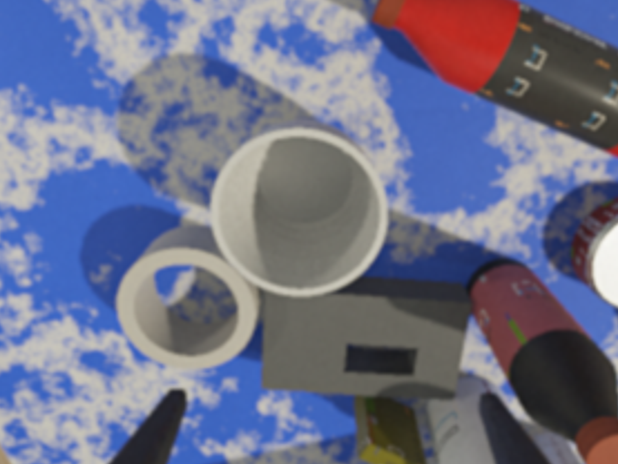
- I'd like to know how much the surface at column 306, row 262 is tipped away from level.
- about 85 deg
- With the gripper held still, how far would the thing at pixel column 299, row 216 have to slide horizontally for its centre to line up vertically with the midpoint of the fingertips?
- about 30 mm
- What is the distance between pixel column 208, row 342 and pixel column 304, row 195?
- about 137 mm
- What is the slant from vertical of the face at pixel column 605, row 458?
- about 90 deg
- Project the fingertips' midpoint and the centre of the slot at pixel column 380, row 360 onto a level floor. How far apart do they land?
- about 169 mm
